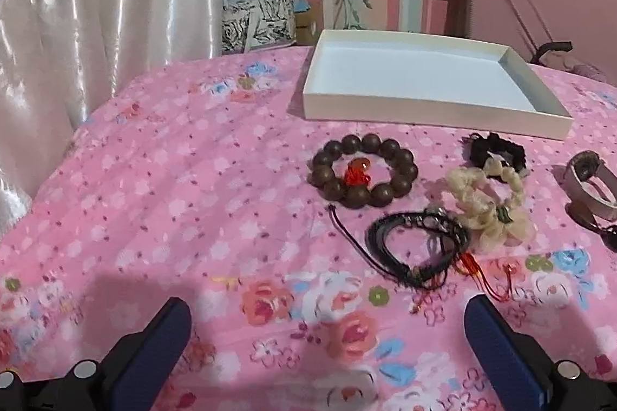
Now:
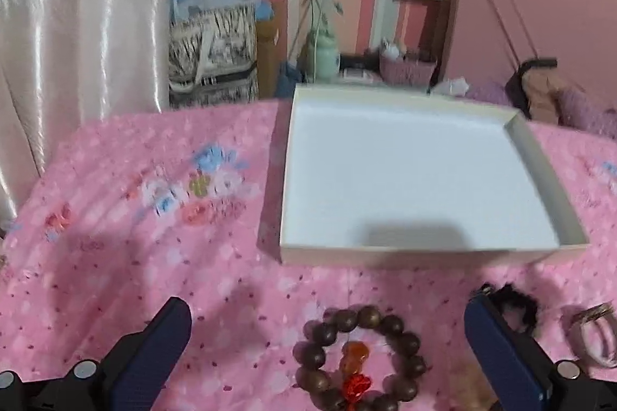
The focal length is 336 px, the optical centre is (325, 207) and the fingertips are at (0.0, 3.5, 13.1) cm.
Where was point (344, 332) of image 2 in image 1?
[350, 153]
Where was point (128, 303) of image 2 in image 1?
[180, 141]
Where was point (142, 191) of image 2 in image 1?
[201, 89]
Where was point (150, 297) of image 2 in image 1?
[198, 137]
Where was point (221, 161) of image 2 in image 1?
[264, 72]
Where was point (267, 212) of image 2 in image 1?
[296, 96]
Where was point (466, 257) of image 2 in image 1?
[457, 112]
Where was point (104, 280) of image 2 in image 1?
[163, 132]
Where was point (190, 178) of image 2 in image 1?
[239, 77]
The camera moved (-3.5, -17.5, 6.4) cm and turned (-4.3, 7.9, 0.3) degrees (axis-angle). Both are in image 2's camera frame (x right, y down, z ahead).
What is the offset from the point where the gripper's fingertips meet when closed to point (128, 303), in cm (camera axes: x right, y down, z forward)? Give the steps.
Match in image 1: (180, 141)
Lens distortion: too large to triangulate
Estimated depth ~ 23.8 cm
Right of the camera ~ -16.5 cm
Down from the camera ~ 8.1 cm
Offset = (right, down, depth) - fingertips = (-16.5, 8.1, 23.8) - (0.0, 3.5, 13.1) = (-16.5, 4.6, 10.7) cm
Between the fingers? no
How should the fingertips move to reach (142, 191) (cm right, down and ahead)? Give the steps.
Match in image 1: (201, 89)
Lens distortion: too large to triangulate
Estimated depth ~ 31.3 cm
Right of the camera ~ -19.1 cm
Down from the camera ~ -1.7 cm
Offset = (right, down, depth) - fingertips = (-19.1, -1.7, 31.3) - (0.0, 3.5, 13.1) = (-19.1, -5.2, 18.2) cm
Between the fingers? no
